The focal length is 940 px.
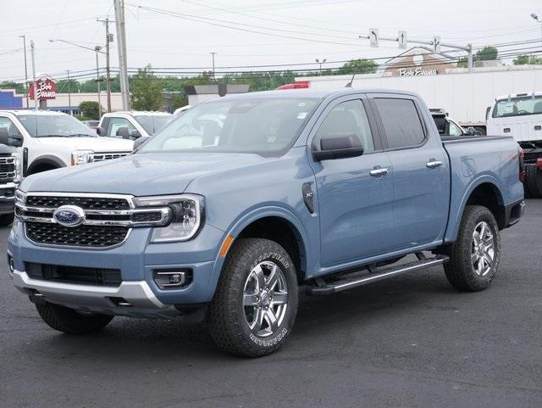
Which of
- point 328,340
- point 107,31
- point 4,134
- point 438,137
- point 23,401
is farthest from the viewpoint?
point 107,31

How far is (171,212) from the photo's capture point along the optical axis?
19.2ft

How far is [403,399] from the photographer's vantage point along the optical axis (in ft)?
17.6

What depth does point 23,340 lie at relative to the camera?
703 cm

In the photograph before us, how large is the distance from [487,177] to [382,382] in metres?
3.62

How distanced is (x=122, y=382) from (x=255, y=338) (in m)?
0.93

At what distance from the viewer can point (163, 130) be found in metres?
7.99

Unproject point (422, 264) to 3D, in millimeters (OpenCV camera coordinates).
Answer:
(1280, 509, 7953)

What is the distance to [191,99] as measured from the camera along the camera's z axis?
202 feet

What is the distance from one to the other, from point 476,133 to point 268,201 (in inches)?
648

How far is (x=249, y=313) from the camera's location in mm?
6305

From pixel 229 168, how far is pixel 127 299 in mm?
1132

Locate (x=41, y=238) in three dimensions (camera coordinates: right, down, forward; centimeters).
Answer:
(-154, 23, 633)

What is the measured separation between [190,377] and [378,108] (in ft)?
10.0

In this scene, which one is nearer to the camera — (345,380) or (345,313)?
(345,380)

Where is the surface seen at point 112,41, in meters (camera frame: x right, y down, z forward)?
(-12.05, -12.34, 71.25)

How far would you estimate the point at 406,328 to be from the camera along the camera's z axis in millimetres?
7195

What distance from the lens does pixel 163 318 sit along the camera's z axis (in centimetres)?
608

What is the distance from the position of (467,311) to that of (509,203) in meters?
1.81

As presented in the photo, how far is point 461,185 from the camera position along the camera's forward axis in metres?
8.40

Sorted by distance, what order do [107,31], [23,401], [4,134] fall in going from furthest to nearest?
[107,31], [4,134], [23,401]

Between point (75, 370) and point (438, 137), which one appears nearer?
point (75, 370)

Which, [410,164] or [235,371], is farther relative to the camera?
[410,164]
